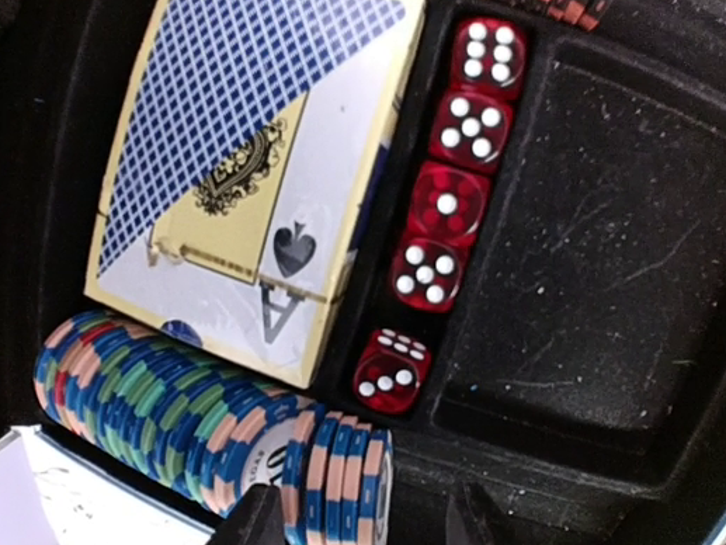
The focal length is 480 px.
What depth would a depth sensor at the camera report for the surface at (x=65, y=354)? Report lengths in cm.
approximately 11.0 cm
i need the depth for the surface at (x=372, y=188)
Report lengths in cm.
approximately 10.2 cm
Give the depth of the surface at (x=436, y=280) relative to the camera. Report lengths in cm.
approximately 10.4 cm
